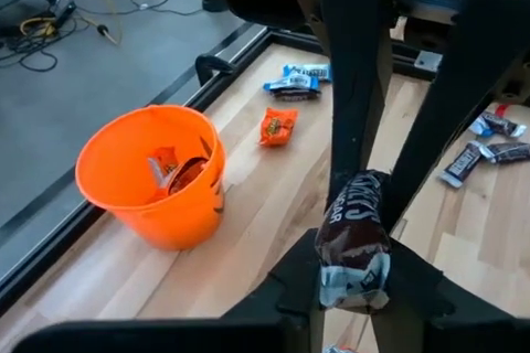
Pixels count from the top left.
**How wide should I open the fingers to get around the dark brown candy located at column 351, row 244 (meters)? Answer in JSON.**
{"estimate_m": 0.018}

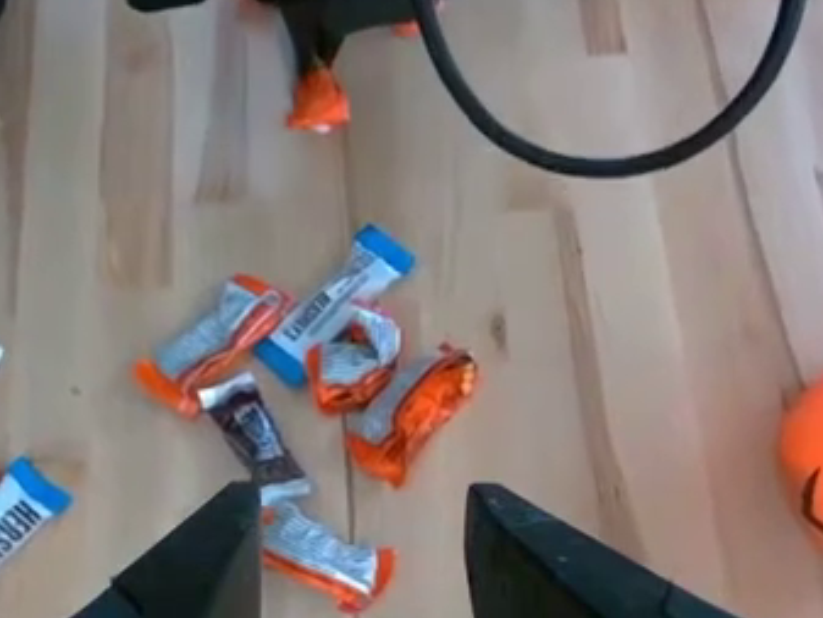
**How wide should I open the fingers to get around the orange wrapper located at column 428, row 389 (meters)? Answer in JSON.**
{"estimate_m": 0.030}

